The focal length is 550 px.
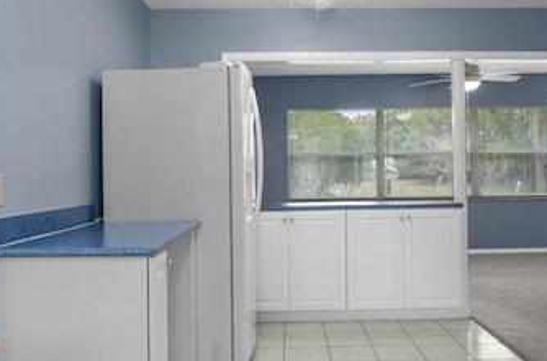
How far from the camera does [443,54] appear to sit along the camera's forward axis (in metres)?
4.45

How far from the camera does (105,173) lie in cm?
322

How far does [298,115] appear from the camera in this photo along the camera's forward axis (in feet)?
24.6

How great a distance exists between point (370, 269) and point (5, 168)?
297 centimetres

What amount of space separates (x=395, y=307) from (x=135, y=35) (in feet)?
9.52

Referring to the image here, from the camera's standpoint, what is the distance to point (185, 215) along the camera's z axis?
3.20 metres

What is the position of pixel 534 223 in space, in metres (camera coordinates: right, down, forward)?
(3.55, 0.58, 7.57)

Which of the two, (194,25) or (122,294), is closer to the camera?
(122,294)

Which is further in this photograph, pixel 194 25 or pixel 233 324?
pixel 194 25

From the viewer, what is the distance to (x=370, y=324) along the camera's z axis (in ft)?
14.3

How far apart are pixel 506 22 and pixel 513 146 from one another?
3518 mm

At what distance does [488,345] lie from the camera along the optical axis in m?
3.81

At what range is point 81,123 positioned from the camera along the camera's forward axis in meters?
3.06

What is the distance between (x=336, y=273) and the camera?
442cm

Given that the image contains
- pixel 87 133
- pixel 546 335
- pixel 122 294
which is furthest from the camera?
pixel 546 335

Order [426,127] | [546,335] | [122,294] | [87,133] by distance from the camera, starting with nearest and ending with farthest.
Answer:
[122,294]
[87,133]
[546,335]
[426,127]

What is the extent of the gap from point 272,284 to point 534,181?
489 cm

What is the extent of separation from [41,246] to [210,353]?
4.53 ft

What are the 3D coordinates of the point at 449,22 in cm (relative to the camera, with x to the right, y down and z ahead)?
(144, -130, 447)

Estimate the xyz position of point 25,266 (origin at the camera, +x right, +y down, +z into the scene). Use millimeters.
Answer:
(-963, 331, 2142)

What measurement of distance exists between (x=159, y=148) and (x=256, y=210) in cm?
80

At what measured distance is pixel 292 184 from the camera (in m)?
7.56

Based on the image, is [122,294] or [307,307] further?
[307,307]
